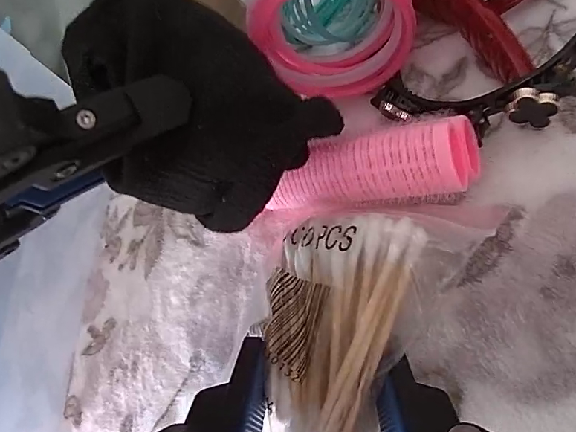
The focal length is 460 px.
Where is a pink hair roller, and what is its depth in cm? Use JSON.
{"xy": [420, 159], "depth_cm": 11.9}
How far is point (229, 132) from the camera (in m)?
0.12
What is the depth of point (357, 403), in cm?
10.0
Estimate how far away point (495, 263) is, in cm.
11.4
